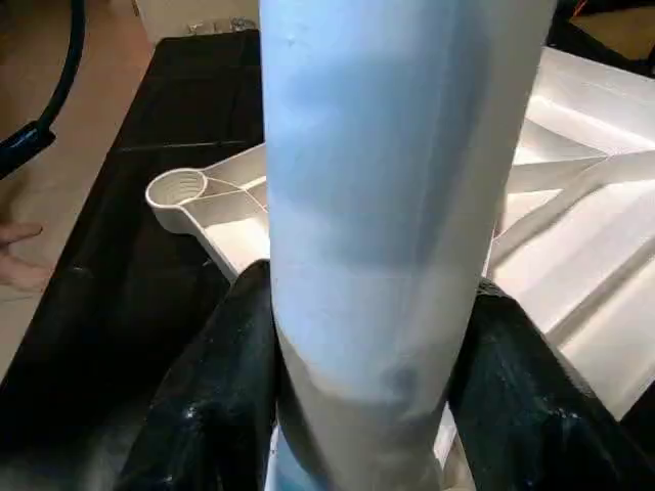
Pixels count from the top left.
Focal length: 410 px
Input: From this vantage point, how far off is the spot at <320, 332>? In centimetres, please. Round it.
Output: About 7 cm.
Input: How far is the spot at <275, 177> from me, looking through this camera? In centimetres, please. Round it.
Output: About 6 cm.
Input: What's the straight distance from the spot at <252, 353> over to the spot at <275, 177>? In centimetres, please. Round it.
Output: About 3 cm.
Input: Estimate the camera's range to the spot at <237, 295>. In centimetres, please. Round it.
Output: About 8 cm.
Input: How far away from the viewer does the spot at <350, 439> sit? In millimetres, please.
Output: About 80 mm.
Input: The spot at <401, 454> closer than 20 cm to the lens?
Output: Yep.
